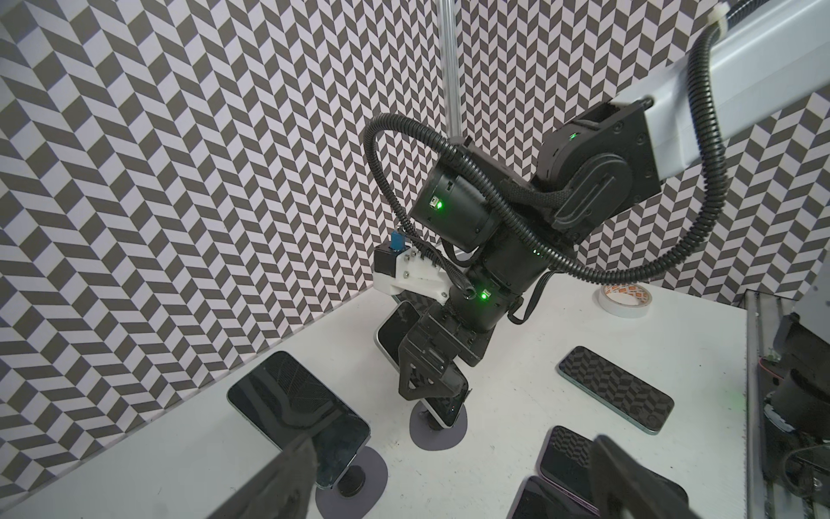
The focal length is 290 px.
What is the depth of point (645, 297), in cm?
56.4
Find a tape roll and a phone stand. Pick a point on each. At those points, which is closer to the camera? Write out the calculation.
Tape roll: at (624, 299), depth: about 58.2 cm
Phone stand: at (430, 437), depth: about 39.8 cm
Comparison: 39.8 < 58.2
Answer: phone stand
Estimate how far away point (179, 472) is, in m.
0.393
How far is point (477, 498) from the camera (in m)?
0.334
